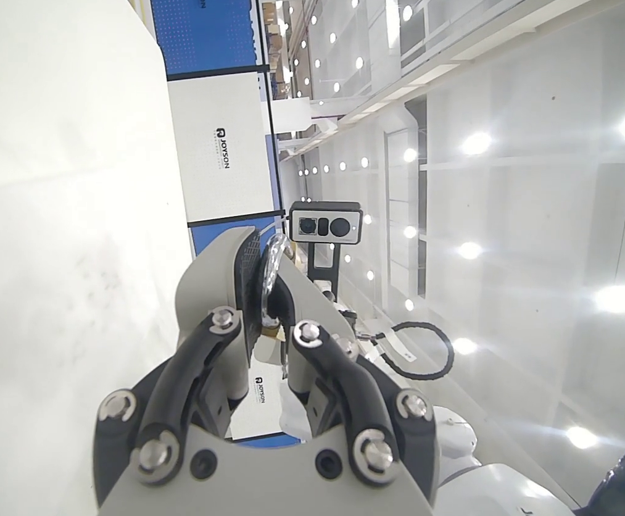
* **camera range to the surface at (308, 180):** 9.00 m
* **camera range to the surface at (134, 4):** 2.29 m
* **camera range to the surface at (129, 66):** 0.37 m
* **camera range to the surface at (94, 224):** 0.25 m
* **camera range to the surface at (85, 360):** 0.22 m
* **camera range to the surface at (123, 244):** 0.31 m
* **spatial distance the surface at (94, 224) to the surface at (123, 244):** 0.06 m
* **the surface at (477, 411) distance from lens:** 6.71 m
